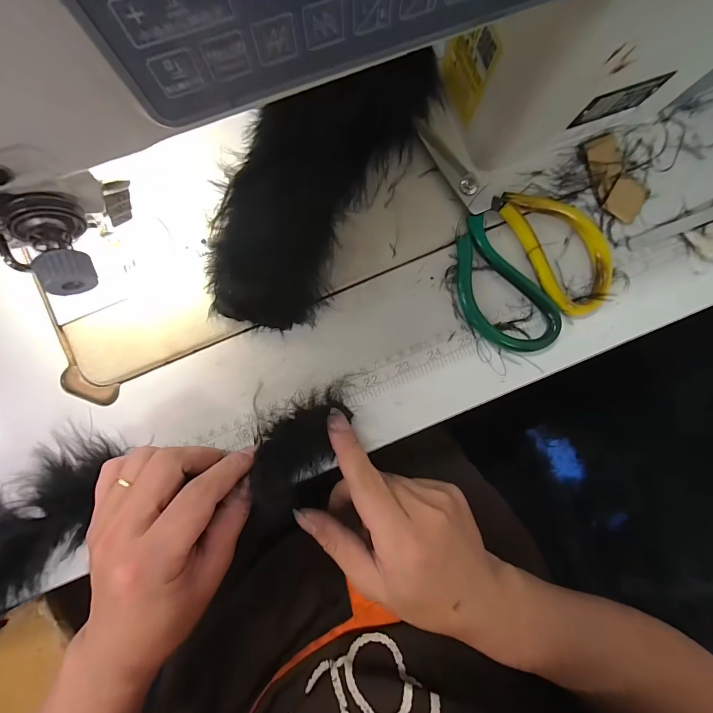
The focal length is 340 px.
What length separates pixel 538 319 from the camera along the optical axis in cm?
25.5

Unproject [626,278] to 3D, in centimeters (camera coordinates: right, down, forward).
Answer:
(20.4, -5.9, 25.6)

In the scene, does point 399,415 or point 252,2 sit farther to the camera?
point 399,415

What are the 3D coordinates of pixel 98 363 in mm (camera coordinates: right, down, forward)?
(-187, 5, 247)

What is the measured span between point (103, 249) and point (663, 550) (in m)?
0.815

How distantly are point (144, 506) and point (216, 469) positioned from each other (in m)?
0.042

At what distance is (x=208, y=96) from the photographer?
101mm

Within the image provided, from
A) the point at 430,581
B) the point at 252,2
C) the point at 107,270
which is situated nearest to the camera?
the point at 252,2

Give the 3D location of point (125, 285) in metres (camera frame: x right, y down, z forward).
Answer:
(-0.168, -0.052, 0.249)

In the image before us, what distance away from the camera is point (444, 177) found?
0.250 meters

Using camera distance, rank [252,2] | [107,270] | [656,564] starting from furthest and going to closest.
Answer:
[656,564] → [107,270] → [252,2]

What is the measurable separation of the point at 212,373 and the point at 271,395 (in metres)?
0.046

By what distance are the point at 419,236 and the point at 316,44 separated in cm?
16.5

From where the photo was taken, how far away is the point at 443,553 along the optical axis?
0.675 ft

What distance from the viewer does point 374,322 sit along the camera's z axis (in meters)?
0.252

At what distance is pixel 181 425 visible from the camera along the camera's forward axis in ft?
0.815

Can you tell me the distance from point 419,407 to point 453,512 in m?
0.073

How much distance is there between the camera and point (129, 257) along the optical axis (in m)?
0.247

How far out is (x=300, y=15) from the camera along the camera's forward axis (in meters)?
0.090

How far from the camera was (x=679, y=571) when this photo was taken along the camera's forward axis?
1.728 ft

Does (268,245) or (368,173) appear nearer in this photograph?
(268,245)

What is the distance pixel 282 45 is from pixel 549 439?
60.4cm

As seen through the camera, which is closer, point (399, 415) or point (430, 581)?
point (430, 581)
